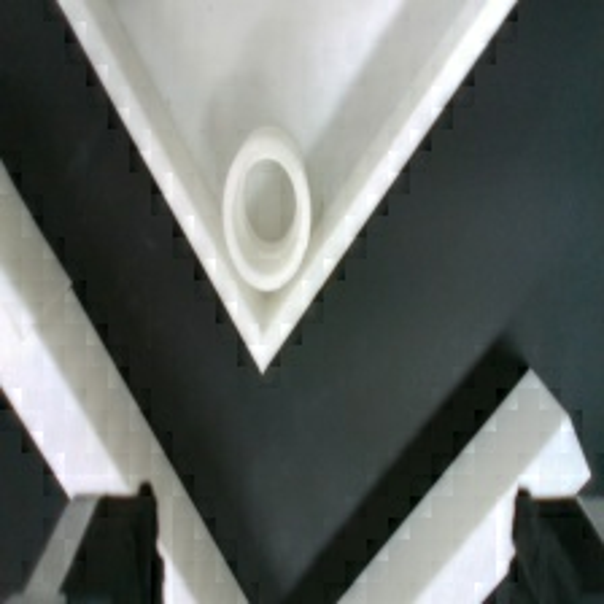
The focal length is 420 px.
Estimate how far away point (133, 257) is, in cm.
18.2
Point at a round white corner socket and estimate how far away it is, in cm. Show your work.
Location: (268, 265)
Edge pixels: (225, 208), (308, 208)
Size in the image = 308 - 225 = 83 px
Real size ≈ 2.9 cm
Distance = focal length × real size / size in the image = 420 × 2.9 / 83 = 14.7 cm
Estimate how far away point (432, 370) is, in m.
0.195
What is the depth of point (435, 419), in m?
0.198
